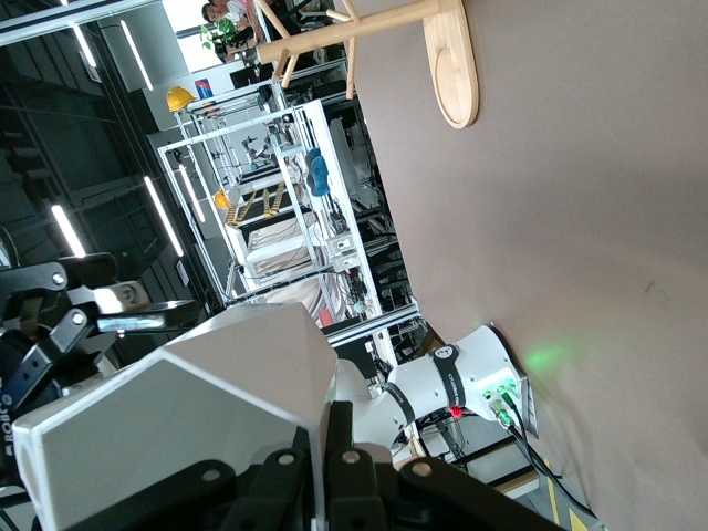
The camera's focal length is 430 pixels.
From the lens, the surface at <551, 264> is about 62.2 centimetres away.
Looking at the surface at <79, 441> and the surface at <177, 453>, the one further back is the surface at <177, 453>.
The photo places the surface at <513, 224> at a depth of 69.1 centimetres.
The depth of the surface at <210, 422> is 17.7 centimetres.
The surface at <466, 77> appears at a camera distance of 64.9 centimetres.
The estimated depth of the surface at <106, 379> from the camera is 14.6 centimetres.
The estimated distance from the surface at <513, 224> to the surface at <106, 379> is 65.1 centimetres.
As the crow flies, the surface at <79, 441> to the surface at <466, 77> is 66.9 centimetres.
